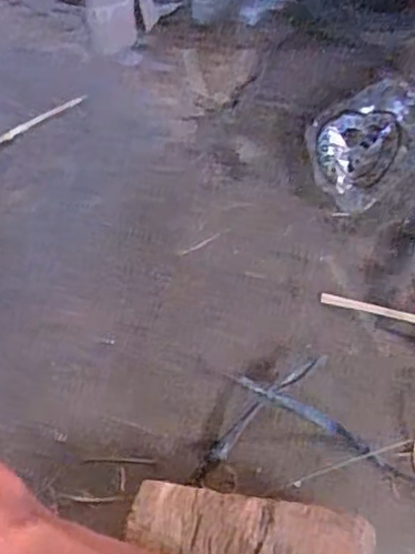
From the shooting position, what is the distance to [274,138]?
1.751 feet

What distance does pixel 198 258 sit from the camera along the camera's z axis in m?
0.477

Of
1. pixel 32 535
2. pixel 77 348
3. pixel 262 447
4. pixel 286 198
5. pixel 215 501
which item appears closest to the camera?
pixel 32 535

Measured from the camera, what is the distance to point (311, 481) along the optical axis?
36.9 centimetres

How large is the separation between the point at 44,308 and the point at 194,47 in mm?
279

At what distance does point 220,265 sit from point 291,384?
0.105m

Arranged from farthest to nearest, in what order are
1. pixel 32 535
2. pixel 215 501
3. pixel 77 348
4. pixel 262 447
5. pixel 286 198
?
pixel 286 198, pixel 77 348, pixel 262 447, pixel 215 501, pixel 32 535

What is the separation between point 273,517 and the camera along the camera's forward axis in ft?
1.026

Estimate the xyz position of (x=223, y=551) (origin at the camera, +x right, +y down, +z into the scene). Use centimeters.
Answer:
(0.7, 11.9, 30.9)

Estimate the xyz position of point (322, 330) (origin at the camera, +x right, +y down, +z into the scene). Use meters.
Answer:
(0.069, 0.032, 0.431)

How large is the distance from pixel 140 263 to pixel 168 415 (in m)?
0.117

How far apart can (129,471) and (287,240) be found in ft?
0.604

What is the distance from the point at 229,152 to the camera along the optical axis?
1.756ft

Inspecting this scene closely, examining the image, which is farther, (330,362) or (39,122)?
(39,122)

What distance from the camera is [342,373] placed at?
0.409m

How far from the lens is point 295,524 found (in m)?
0.309

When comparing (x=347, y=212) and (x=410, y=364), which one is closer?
(x=410, y=364)

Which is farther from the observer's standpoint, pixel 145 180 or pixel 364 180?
pixel 145 180

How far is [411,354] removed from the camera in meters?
0.411

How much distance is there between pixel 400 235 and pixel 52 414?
24.3cm

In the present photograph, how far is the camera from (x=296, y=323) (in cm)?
43.9

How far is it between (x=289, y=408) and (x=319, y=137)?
20.0 centimetres

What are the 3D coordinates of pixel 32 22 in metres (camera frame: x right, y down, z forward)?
(-0.155, -0.226, 0.655)
